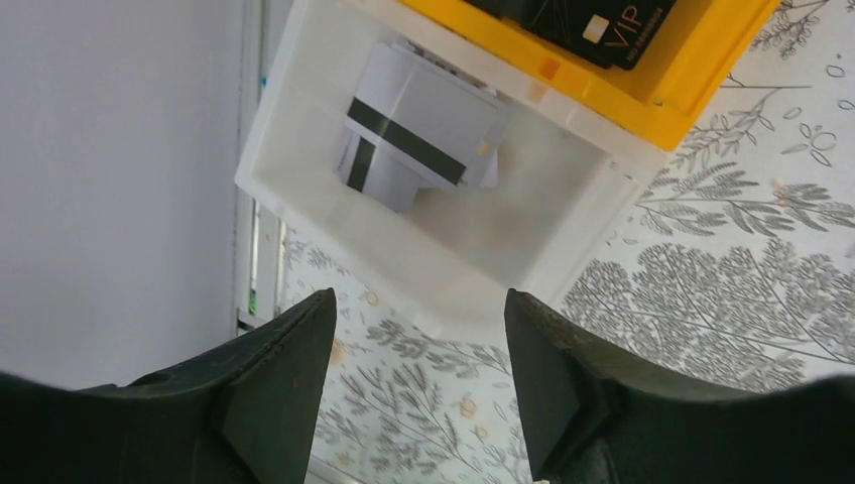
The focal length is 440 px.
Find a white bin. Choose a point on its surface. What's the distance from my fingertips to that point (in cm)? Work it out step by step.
Where the fingertips would meet: at (423, 301), depth: about 14.9 cm
White bin: at (511, 236), depth: about 25.9 cm
Forward = object depth - fingertip depth = 25.9 - 14.9 = 11.0 cm
Right of the fingertips: about 5.1 cm
Down from the fingertips: about -2.5 cm
Total distance = sqrt(forward^2 + right^2 + down^2) = sqrt(11.0^2 + 5.1^2 + (-2.5)^2) = 12.4 cm
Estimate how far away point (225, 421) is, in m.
0.07
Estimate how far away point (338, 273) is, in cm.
31.8
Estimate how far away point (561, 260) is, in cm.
23.6
